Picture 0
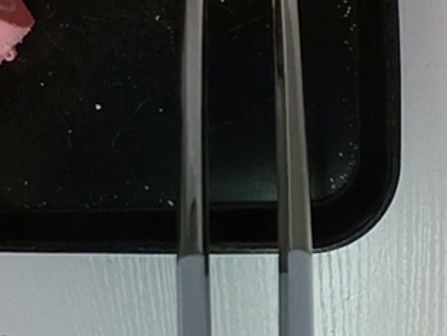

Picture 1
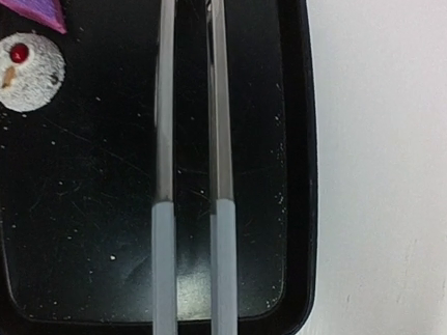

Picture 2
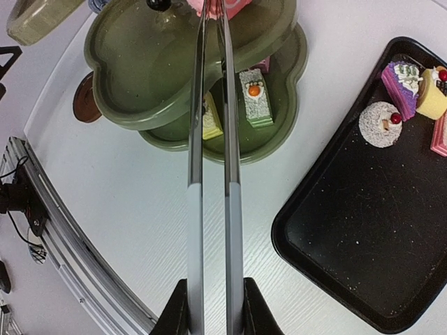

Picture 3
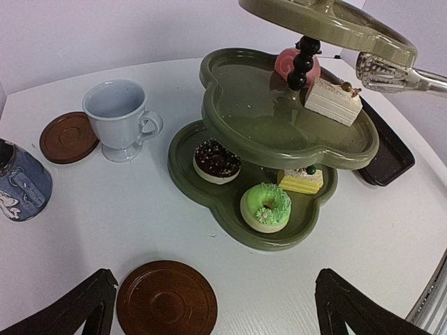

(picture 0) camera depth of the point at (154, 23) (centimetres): 22.3
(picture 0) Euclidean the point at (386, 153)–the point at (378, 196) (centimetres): 1.8
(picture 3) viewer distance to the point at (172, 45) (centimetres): 53.3
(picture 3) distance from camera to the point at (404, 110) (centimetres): 66.5
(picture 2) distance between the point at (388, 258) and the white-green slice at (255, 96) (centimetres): 25.7
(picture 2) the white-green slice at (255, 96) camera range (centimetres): 26.7
